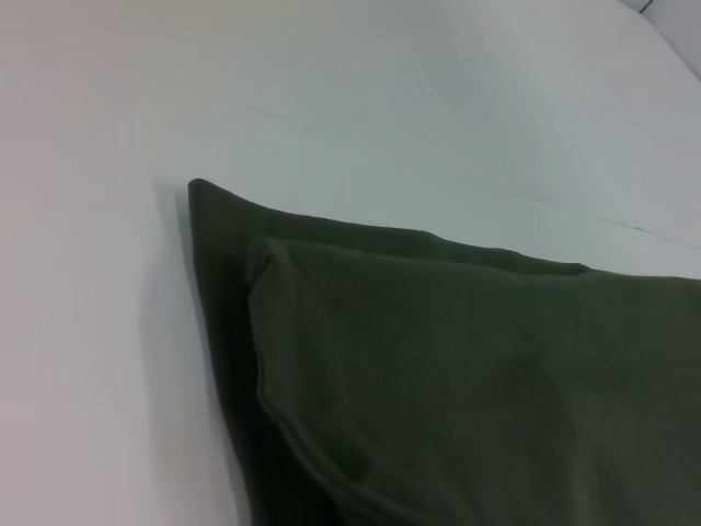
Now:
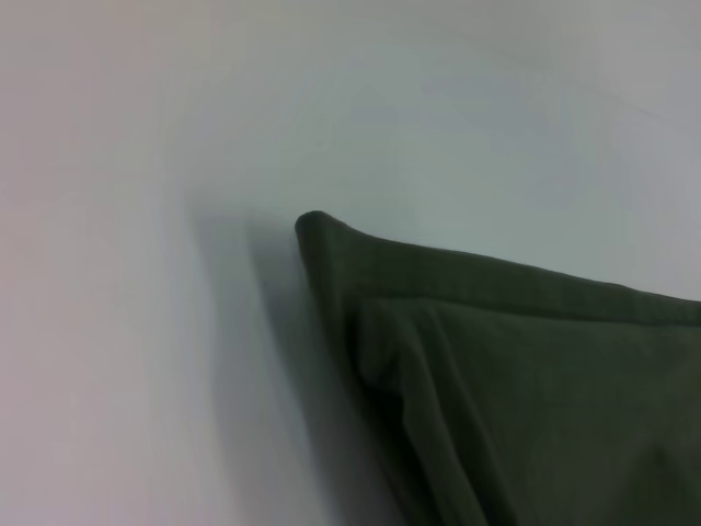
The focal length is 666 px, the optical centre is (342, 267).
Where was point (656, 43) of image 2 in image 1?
[633, 159]
